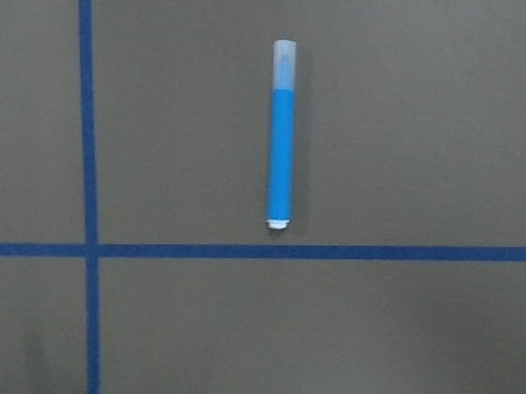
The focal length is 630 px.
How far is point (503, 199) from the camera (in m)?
0.429
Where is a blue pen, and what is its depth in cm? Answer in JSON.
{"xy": [284, 48], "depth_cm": 44.1}
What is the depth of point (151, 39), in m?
0.464
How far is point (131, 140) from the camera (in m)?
0.465
